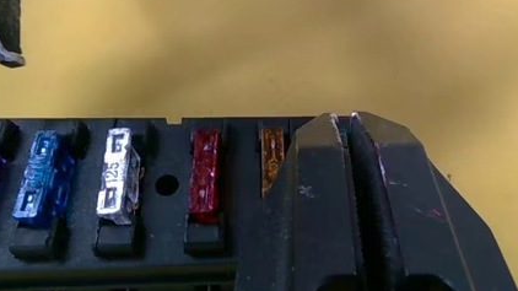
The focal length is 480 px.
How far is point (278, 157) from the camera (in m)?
0.112
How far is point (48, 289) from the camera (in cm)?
10.1
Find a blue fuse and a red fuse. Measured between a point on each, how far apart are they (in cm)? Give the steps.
Blue fuse: at (41, 200), depth: about 9.9 cm
Red fuse: at (205, 190), depth: about 10.4 cm
Difference across the image: about 3.3 cm
Depth difference = 10.4 - 9.9 = 0.5 cm
Distance = sqrt(difference across the image^2 + depth difference^2) = sqrt(3.3^2 + 0.5^2) = 3.3 cm
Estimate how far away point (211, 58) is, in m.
0.161
